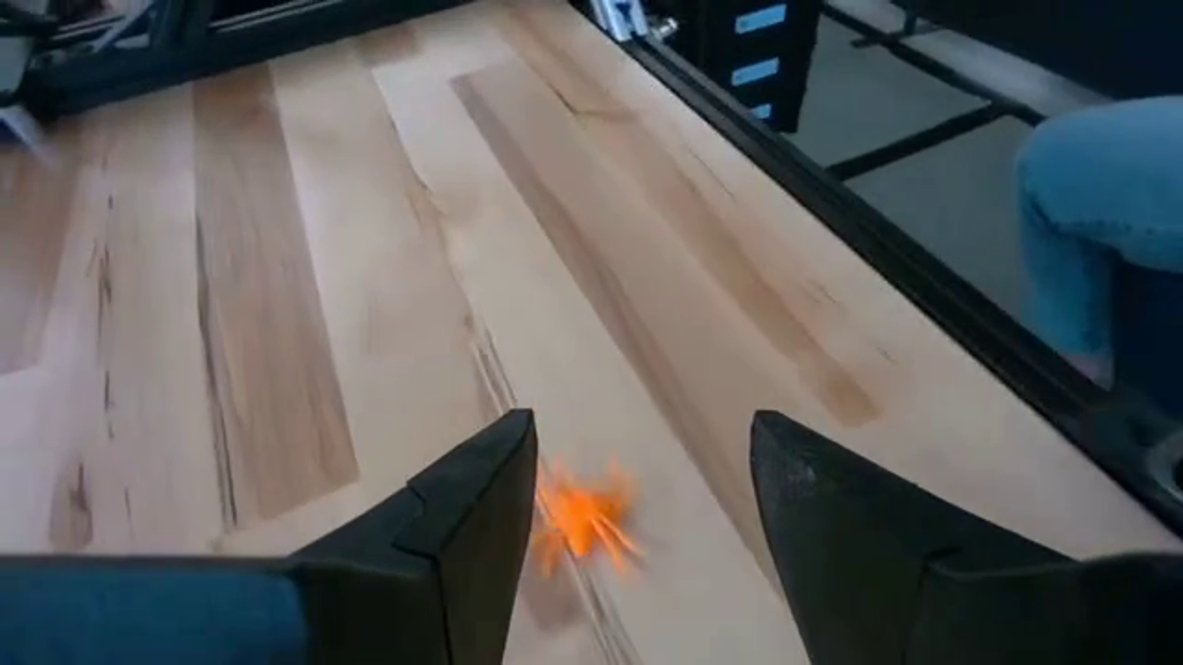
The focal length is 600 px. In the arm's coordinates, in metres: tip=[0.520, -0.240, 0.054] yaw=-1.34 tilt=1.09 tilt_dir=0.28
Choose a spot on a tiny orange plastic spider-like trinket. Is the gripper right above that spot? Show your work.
Tiny orange plastic spider-like trinket: pixel (583, 518)
Where the gripper would land: (659, 569)
Gap right in the image ≈ -0.020 m
Gap up in the image ≈ 0.014 m
Image right, in the arm's axes = (cos(yaw), sin(yaw)) = (cos(-1.34), sin(-1.34)) = (0.229, -0.973)
Image up, in the arm's axes = (-sin(yaw), cos(yaw)) = (0.973, 0.229)
Move = gap right × image right + gap up × image up = -0.020 × (0.229, -0.973) + 0.014 × (0.973, 0.229) = (0.009, 0.023) m
Target = tip + move = (0.520, -0.240) + (0.009, 0.023) = (0.529, -0.217) m
Distance to move = √(0.009² + 0.023²) = 0.025 m
Lined up (within 0.02 m)? 0.025 ≥ 0.02, so no
